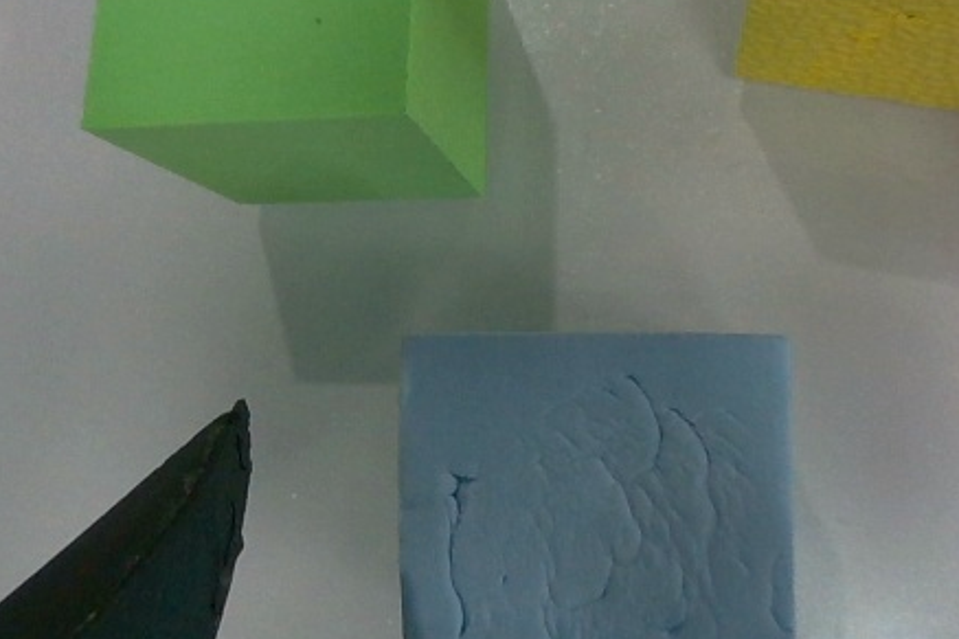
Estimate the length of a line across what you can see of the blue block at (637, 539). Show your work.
True size ≈ 5.7 cm
Edge pixels: (400, 539), (791, 539)
Apparent size = 791 − 400 = 391 px
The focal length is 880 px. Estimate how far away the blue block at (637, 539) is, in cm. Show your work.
Distance = focal length × true size ÷ apparent size = 880 × 5.7 ÷ 391 = 12.8 cm
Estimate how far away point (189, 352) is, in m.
0.214
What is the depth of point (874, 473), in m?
0.184
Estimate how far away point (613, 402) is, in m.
0.131
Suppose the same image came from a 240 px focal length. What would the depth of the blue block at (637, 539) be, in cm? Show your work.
Distance = focal length × true size ÷ apparent size = 240 × 5.7 ÷ 391 = 3.5 cm
